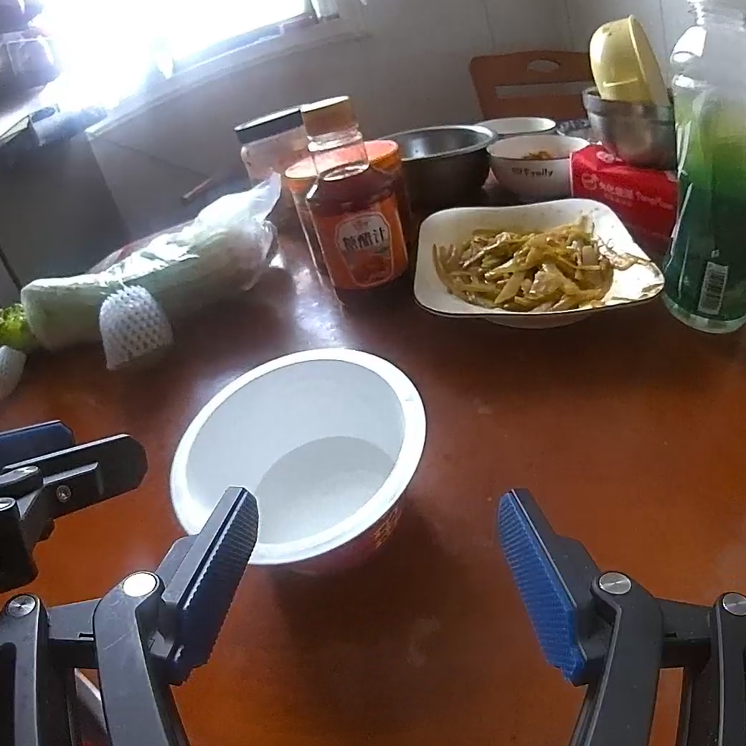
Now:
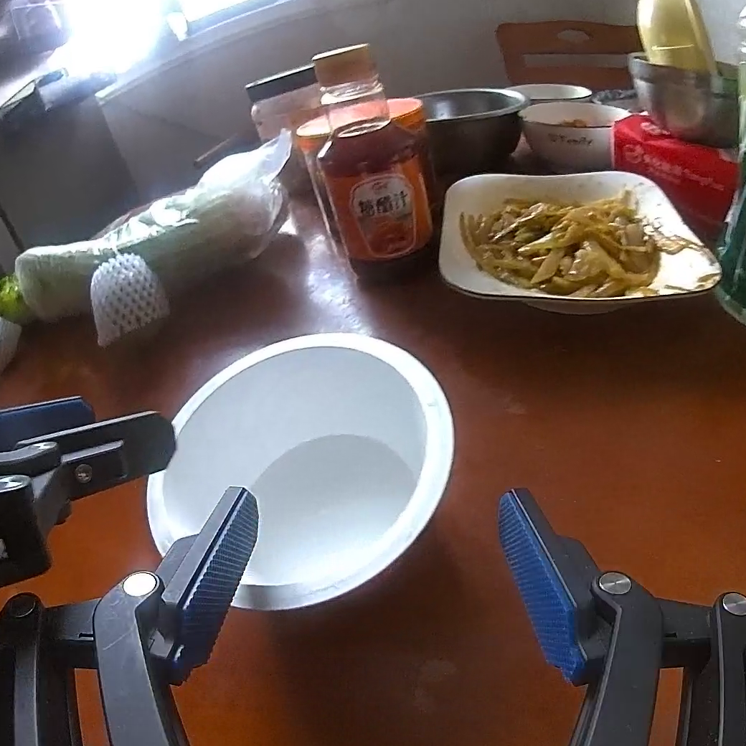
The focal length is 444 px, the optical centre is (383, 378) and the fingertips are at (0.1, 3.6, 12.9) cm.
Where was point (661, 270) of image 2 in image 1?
[613, 284]
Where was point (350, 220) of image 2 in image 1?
[335, 254]
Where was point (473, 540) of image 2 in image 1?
[450, 516]
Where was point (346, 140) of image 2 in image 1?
[330, 183]
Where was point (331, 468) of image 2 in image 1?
[323, 465]
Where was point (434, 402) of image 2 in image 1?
[410, 398]
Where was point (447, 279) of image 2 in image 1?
[421, 303]
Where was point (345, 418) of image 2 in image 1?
[335, 422]
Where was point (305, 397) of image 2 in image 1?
[301, 403]
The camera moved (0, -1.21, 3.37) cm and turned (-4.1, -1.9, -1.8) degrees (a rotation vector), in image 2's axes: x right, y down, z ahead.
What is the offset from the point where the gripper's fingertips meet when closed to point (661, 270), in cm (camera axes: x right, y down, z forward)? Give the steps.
Same point in image 1: (613, 284)
Lens distortion: too large to triangulate
Estimated depth ≈ 21.6 cm
Right of the camera ≈ 16.2 cm
Down from the camera ≈ -6.4 cm
From the fingertips = (right, down, depth) - fingertips = (16.2, -6.4, 21.6) - (0.1, 3.6, 12.9) = (16.1, -10.0, 8.7) cm
Between the fingers? no
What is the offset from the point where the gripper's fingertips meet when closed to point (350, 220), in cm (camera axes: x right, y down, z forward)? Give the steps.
Same point in image 1: (335, 254)
Lens distortion: small
Without the rotation = (335, 254) rotated by (4.1, 1.9, 1.8) degrees = (353, 218)
Shift in x = 353 - 350 = 3 px, too small to triangulate
Estimated depth ≈ 25.4 cm
Right of the camera ≈ -2.0 cm
Down from the camera ≈ -9.5 cm
From the fingertips = (right, down, depth) - fingertips = (-2.0, -9.5, 25.4) - (0.1, 3.6, 12.9) = (-2.1, -13.1, 12.5) cm
Between the fingers? no
